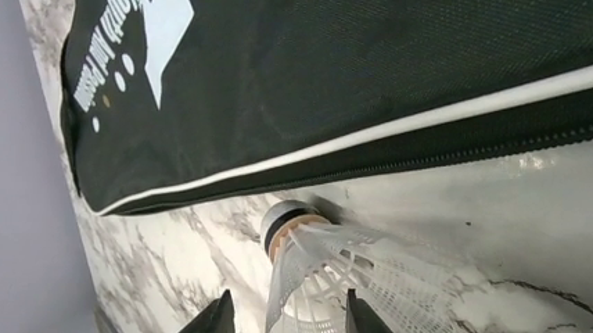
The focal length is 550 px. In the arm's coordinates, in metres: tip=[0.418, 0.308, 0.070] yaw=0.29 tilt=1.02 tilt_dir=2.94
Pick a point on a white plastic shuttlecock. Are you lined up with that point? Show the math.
White plastic shuttlecock: pixel (322, 260)
Going straight down, the gripper lands at: (421, 255)
Offset right in the picture ≈ -0.019 m
Offset up in the picture ≈ -0.002 m
Picture right, in the arm's axes = (cos(yaw), sin(yaw)) = (cos(0.29), sin(0.29)) = (0.958, 0.286)
Picture up, in the arm's axes = (-sin(yaw), cos(yaw)) = (-0.286, 0.958)
Move = offset right · picture right + offset up · picture up = -0.019 · (0.958, 0.286) + (-0.002) · (-0.286, 0.958) = (-0.018, -0.007) m
New position = tip + move = (0.418, 0.308) + (-0.018, -0.007) = (0.400, 0.301) m
Length of the move = √((-0.018)² + (-0.007)²) = 0.019 m
Lined up (within 0.02 m)? 0.019 < 0.02, so yes
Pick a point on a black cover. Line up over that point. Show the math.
Black cover: pixel (466, 0)
Going straight down, the gripper lands at: (421, 255)
Offset right in the picture ≈ 0.035 m
Offset up in the picture ≈ 0.078 m
Picture right, in the arm's axes = (cos(yaw), sin(yaw)) = (cos(0.29), sin(0.29)) = (0.958, 0.286)
Picture up, in the arm's axes = (-sin(yaw), cos(yaw)) = (-0.286, 0.958)
Move = offset right · picture right + offset up · picture up = 0.035 · (0.958, 0.286) + 0.078 · (-0.286, 0.958) = (0.011, 0.085) m
New position = tip + move = (0.418, 0.308) + (0.011, 0.085) = (0.429, 0.393) m
Length of the move = √(0.011² + 0.085²) = 0.086 m
Lined up already (within 0.02 m)? 0.086 ≥ 0.02, so no
